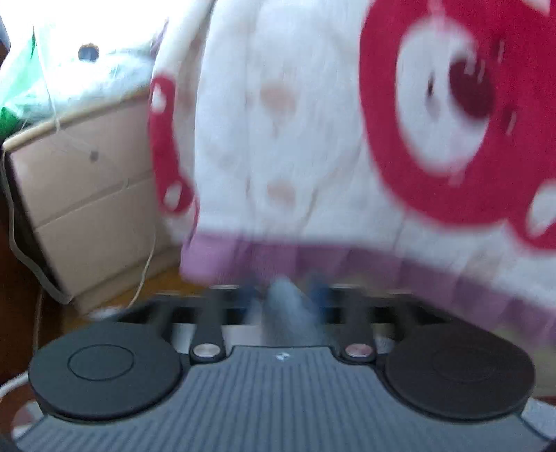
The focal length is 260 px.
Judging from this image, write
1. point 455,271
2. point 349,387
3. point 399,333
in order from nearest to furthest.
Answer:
point 349,387, point 399,333, point 455,271

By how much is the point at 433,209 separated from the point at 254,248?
6.56 inches

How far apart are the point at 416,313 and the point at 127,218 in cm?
52.0

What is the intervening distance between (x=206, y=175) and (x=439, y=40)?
253 millimetres

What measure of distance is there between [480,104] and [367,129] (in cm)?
9.9

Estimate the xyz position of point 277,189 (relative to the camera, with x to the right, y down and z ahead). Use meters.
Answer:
(-0.004, -0.030, 0.271)

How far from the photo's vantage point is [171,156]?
0.413 m

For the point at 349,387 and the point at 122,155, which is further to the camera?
the point at 122,155

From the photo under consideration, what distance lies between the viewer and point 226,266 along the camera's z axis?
0.774ft

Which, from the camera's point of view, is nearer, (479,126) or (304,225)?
(479,126)

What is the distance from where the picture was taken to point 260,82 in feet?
0.826

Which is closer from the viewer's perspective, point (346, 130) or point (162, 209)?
point (346, 130)

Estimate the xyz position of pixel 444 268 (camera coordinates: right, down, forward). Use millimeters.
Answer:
(142, 44, 194)

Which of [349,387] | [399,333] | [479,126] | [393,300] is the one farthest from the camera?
[479,126]

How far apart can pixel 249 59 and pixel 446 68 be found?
0.666 ft

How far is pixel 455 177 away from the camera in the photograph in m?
0.163

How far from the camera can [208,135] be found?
0.876 ft

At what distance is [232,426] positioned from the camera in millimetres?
38

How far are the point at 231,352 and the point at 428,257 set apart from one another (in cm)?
20.0

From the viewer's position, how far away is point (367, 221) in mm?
235

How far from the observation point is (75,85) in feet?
1.117

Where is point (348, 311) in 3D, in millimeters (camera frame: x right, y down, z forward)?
(23, 31, 82)

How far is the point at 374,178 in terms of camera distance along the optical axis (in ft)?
0.706
